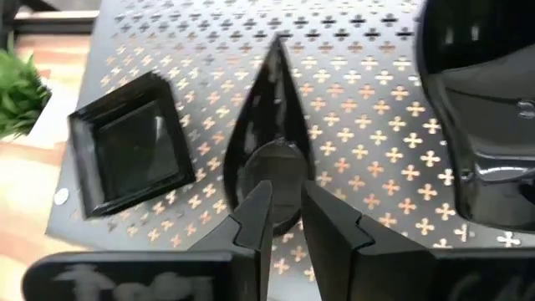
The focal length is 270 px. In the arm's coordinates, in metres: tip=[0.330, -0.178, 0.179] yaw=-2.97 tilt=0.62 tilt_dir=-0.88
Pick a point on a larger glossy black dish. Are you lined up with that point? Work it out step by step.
Larger glossy black dish: at (476, 109)
Spot straight below the gripper: (309, 194)
Offset right in the picture ≈ 0.076 m
Offset up in the picture ≈ 0.036 m
Picture right, in the arm's axes = (cos(yaw), sin(yaw)) = (cos(-2.97), sin(-2.97)) = (-0.985, -0.171)
Picture up, in the arm's axes = (-sin(yaw), cos(yaw)) = (0.171, -0.985)
Move = offset right × picture right + offset up × picture up = 0.076 × (-0.985, -0.171) + 0.036 × (0.171, -0.985) = (-0.069, -0.048) m
Target = tip + move = (0.330, -0.178) + (-0.069, -0.048) = (0.261, -0.226) m
Distance to move = √((-0.069)² + (-0.048)²) = 0.084 m
Lined up (within 0.02 m)? 0.084 ≥ 0.02, so no
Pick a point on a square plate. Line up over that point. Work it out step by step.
Square plate: at (133, 155)
Spot straight below the gripper: (309, 194)
Offset right in the picture ≈ -0.095 m
Offset up in the picture ≈ 0.021 m
Picture right, in the arm's axes = (cos(yaw), sin(yaw)) = (cos(-2.97), sin(-2.97)) = (-0.985, -0.171)
Picture up, in the arm's axes = (-sin(yaw), cos(yaw)) = (0.171, -0.985)
Move = offset right × picture right + offset up × picture up = -0.095 × (-0.985, -0.171) + 0.021 × (0.171, -0.985) = (0.097, -0.004) m
Target = tip + move = (0.330, -0.178) + (0.097, -0.004) = (0.427, -0.182) m
Distance to move = √(0.097² + (-0.004)²) = 0.097 m
Lined up before the move (within 0.02 m)? 0.097 ≥ 0.02, so no
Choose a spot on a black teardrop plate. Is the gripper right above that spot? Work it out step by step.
Black teardrop plate: at (272, 150)
Spot straight below the gripper: (309, 194)
Offset right in the picture ≈ -0.016 m
Offset up in the picture ≈ 0.022 m
Picture right, in the arm's axes = (cos(yaw), sin(yaw)) = (cos(-2.97), sin(-2.97)) = (-0.985, -0.171)
Picture up, in the arm's axes = (-sin(yaw), cos(yaw)) = (0.171, -0.985)
Move = offset right × picture right + offset up × picture up = -0.016 × (-0.985, -0.171) + 0.022 × (0.171, -0.985) = (0.020, -0.019) m
Target = tip + move = (0.330, -0.178) + (0.020, -0.019) = (0.350, -0.197) m
Distance to move = √(0.020² + (-0.019)²) = 0.028 m
Lined up (within 0.02 m)? 0.028 ≥ 0.02, so no
